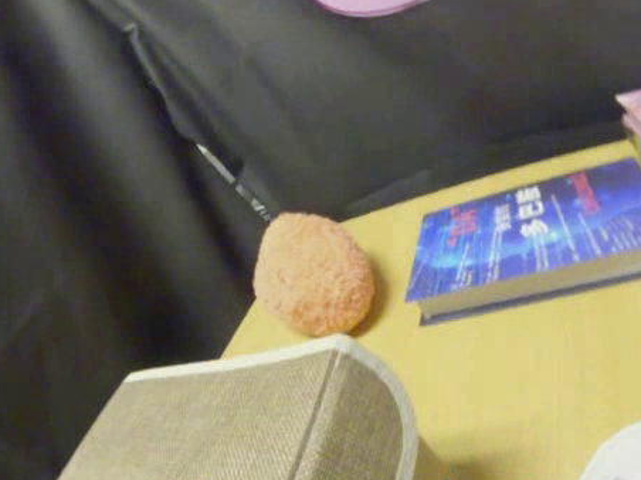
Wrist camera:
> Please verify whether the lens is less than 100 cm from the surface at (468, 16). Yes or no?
Yes.
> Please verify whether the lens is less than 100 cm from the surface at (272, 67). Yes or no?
Yes.
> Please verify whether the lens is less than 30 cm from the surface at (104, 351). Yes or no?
No.
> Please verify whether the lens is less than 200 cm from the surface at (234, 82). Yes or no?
Yes.
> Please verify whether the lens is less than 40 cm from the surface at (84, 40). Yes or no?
No.
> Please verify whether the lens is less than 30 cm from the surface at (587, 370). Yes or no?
Yes.
